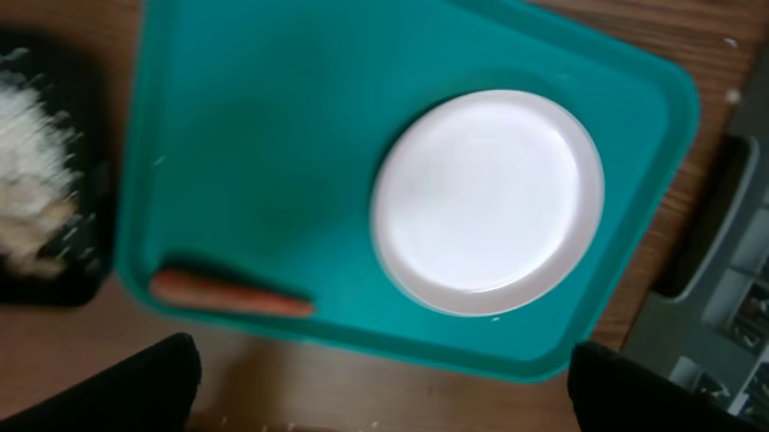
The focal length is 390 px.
To place the carrot at the round white plate @ (487, 209), which direction across the image would it travel, left or right?
a: right
b: left
=> a: right
On the screen, which way vertically is the round white plate @ (487, 209) from the carrot? Up or down?
a: down
b: up
=> b: up
